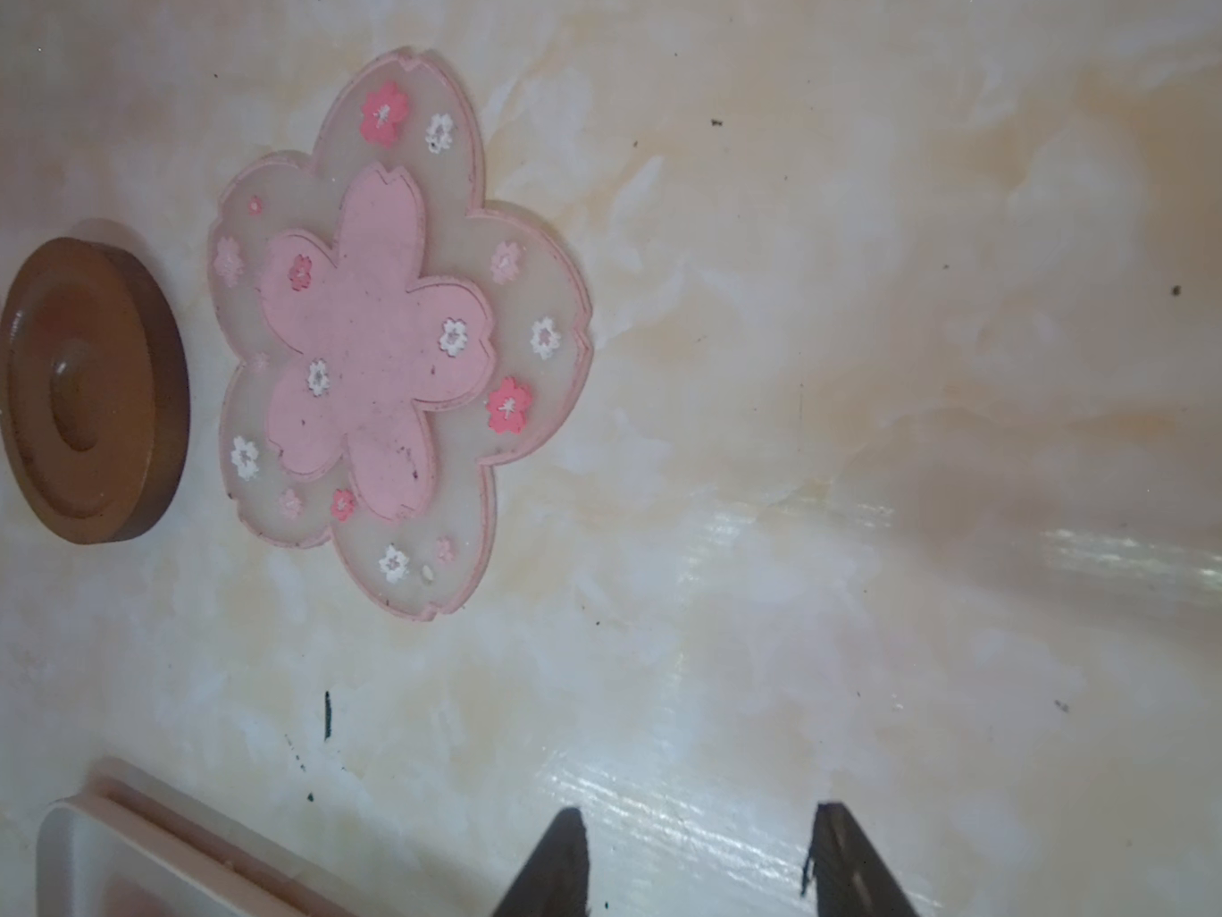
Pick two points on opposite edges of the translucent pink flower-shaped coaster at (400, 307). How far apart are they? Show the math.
Real size ≈ 14.5 cm
Edge pixels: (268, 540), (481, 147)
Size in the image = sqrt((481 - 268)^2 + (540 - 147)^2) = 447 px
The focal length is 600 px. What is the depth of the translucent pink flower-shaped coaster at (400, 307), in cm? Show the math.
Depth = focal length * real size / size in the image = 600 * 14.5 / 447 = 19.5 cm
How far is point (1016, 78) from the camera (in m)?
0.121
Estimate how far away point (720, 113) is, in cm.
14.4
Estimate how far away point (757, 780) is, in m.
0.152
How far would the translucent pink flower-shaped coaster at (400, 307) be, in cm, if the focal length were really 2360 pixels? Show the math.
Depth = focal length * real size / size in the image = 2360 * 14.5 / 447 = 76.6 cm
